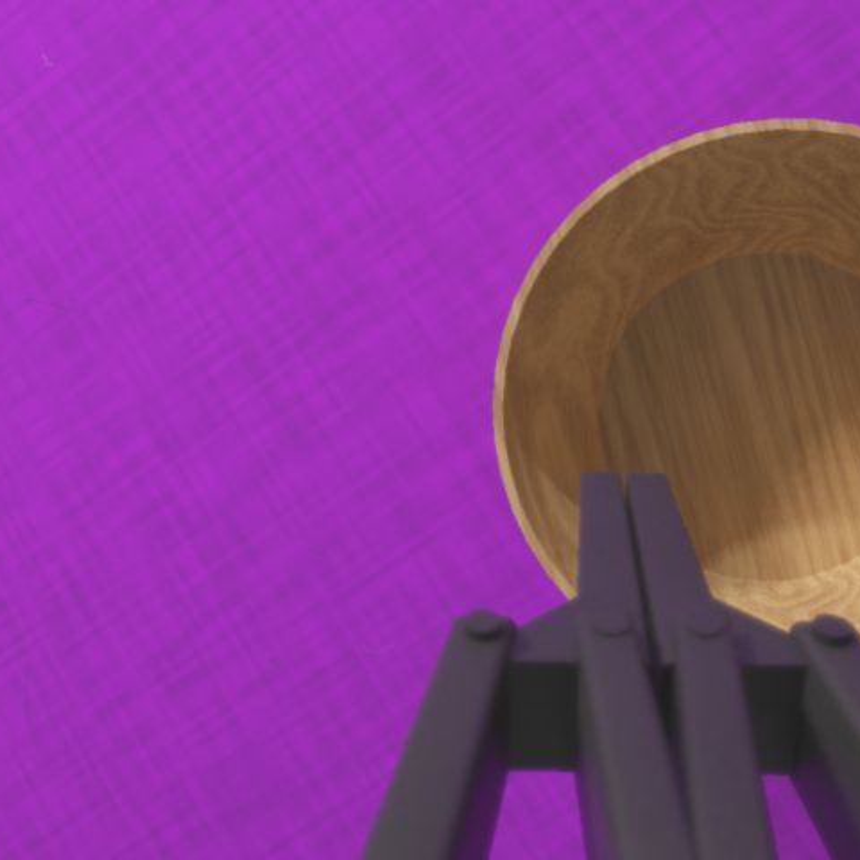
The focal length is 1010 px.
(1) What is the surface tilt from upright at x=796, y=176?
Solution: 19°
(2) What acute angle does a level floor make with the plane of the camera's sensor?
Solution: 16°
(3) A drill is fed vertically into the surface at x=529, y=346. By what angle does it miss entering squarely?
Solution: 72°
